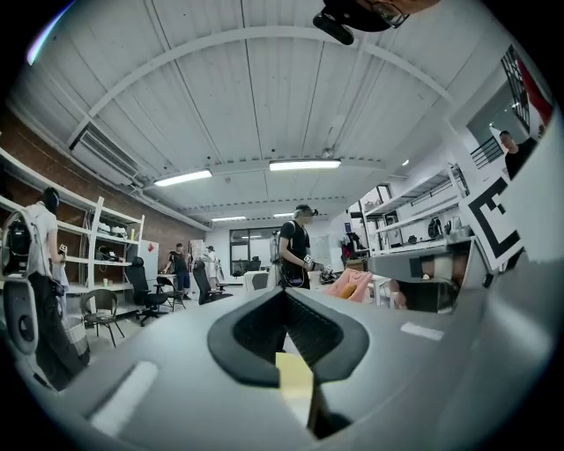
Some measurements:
How distant is pixel (287, 228) from pixel (377, 241)? Answer in m. Digits only.
7.16
From where this photo was taken, how far away is pixel (316, 175)? Answer in m. Digits only.
3.01
i need the depth for pixel (164, 238)
Answer in m. Digits only.
3.22
Guess how far pixel (192, 203) is from the lens. Answer in m. Digits only.
3.70
Depth to pixel (254, 259), please. Answer in m. Digits only.
5.22
Which of these two is further from the camera: pixel (287, 228), pixel (377, 241)?
pixel (377, 241)
Camera-to-pixel (253, 136) range? Answer in m. Digits only.
1.80
